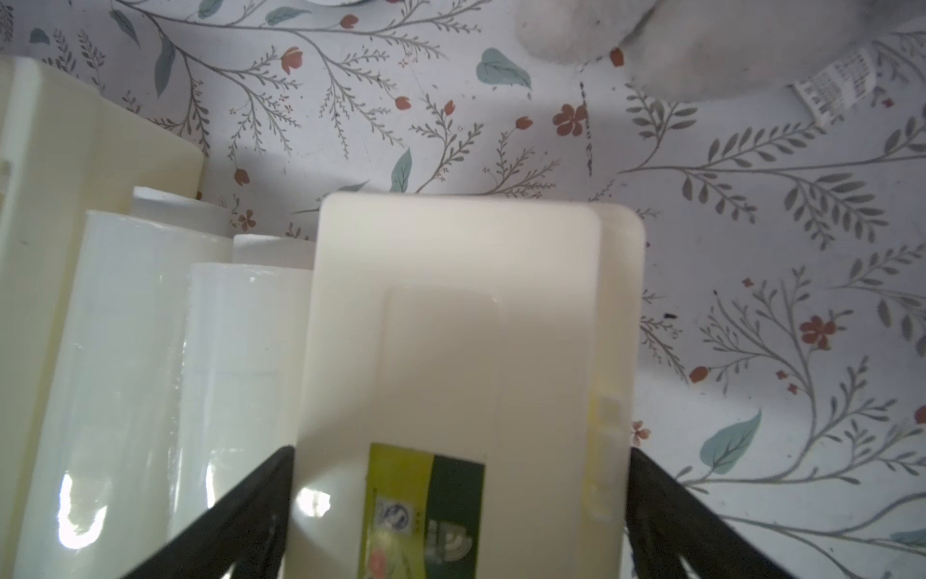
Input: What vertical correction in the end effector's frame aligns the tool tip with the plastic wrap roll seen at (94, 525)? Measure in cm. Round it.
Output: 7 down
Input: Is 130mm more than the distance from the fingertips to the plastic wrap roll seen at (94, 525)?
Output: No
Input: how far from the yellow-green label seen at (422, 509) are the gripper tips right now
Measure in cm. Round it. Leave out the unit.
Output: 2
